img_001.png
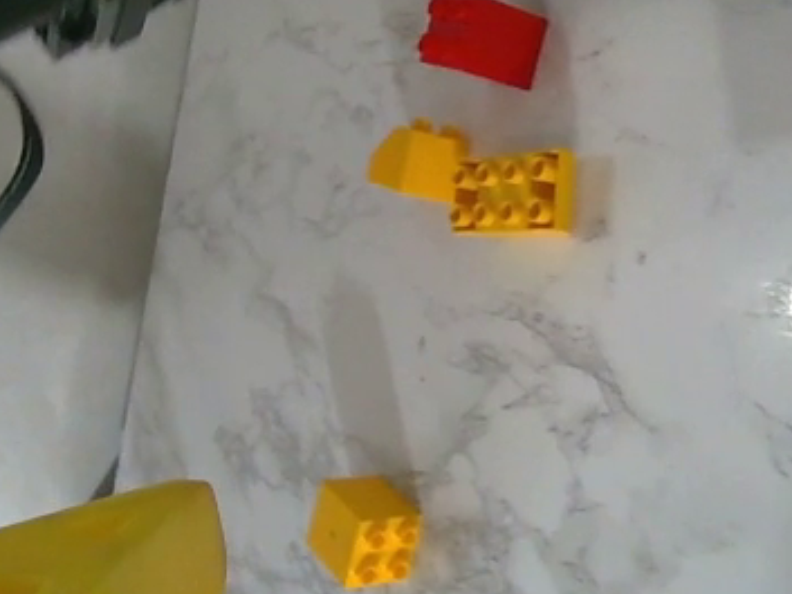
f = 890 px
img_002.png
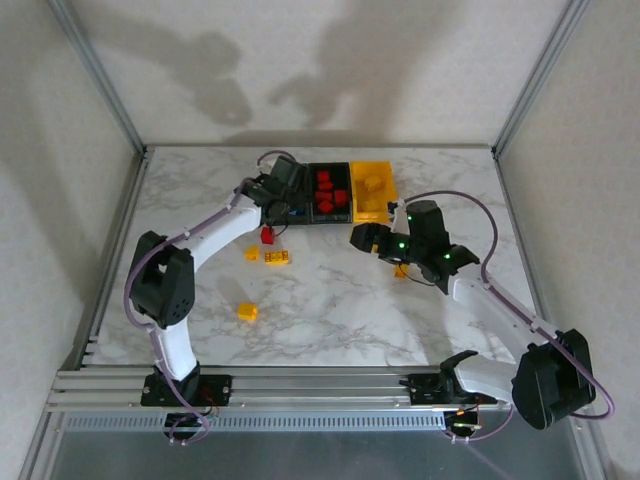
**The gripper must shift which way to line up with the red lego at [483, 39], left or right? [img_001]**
Left, no doubt.

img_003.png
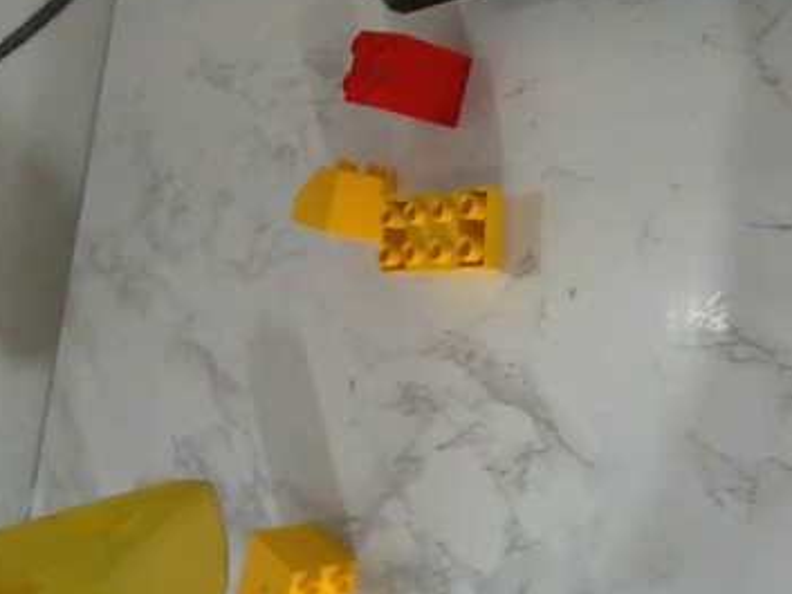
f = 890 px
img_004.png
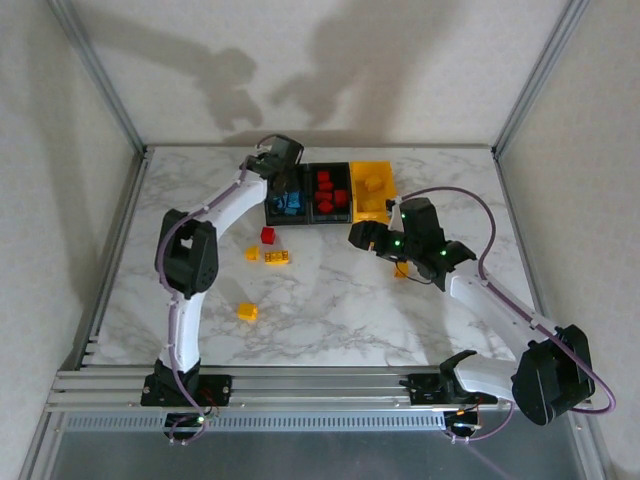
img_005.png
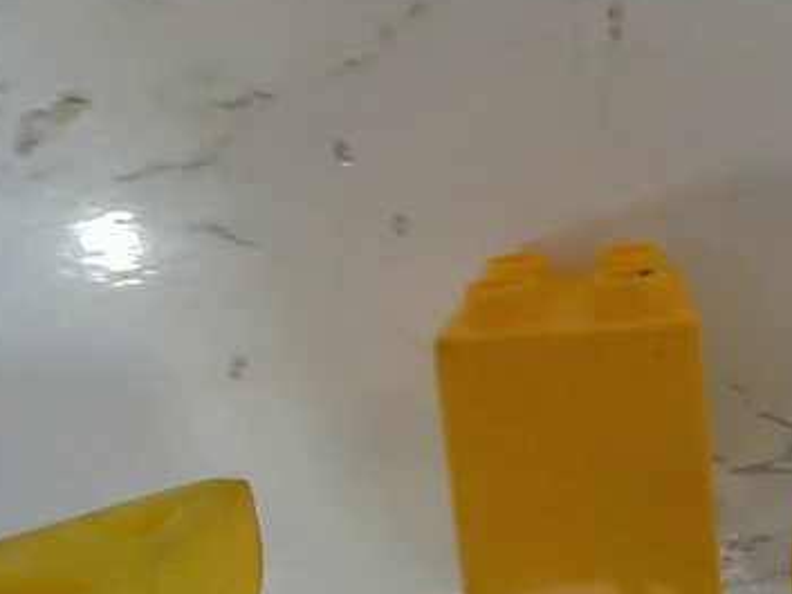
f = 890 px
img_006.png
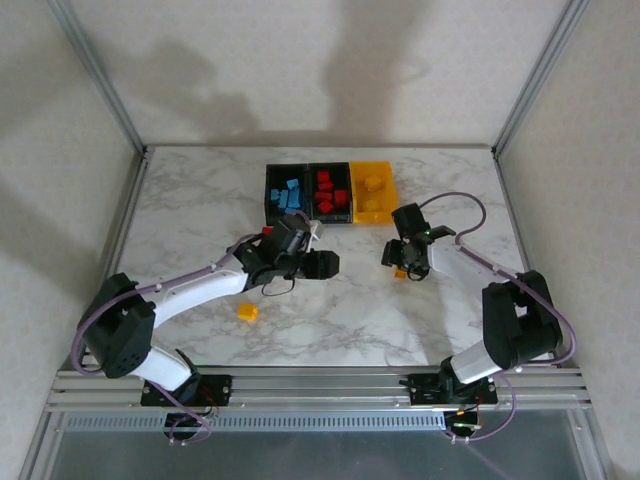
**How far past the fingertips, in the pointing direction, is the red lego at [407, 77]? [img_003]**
It's 273 millimeters.

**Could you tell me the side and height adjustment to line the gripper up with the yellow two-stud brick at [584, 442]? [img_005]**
7 millimeters right and 2 millimeters up in the gripper frame.

